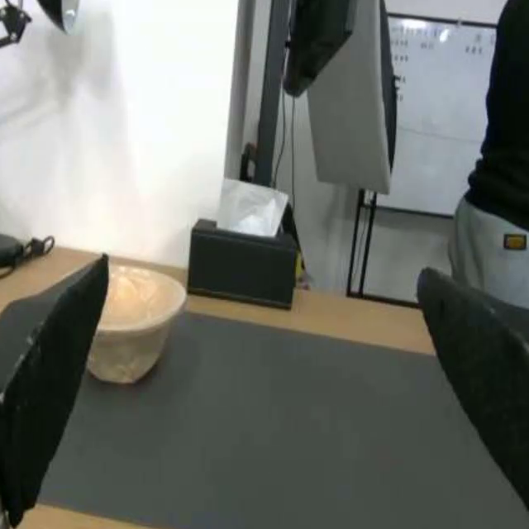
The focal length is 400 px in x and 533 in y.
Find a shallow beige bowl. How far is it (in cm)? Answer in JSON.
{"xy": [134, 331], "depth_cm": 40.1}
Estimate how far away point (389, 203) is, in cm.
260.7
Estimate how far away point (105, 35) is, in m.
0.836
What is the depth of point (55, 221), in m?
0.897
